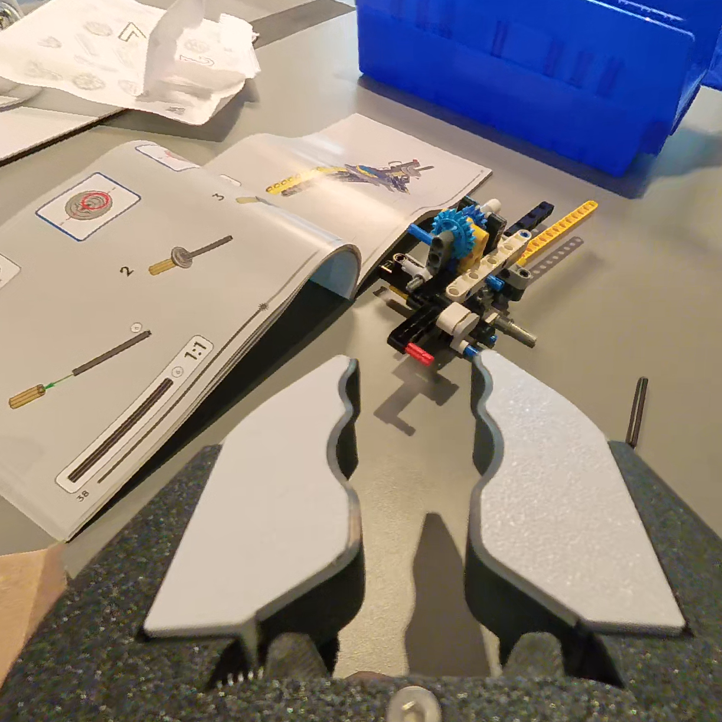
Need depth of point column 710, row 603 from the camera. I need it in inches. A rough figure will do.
I'd estimate 2 in.

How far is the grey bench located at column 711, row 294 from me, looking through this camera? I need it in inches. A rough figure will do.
It's 11 in away.

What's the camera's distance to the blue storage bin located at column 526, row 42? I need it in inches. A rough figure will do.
14 in or so.

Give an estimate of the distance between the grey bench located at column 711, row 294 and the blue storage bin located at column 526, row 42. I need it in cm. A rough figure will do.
Roughly 23 cm.

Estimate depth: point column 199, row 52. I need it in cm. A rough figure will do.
It's 41 cm away.

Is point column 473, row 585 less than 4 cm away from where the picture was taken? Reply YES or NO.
NO.

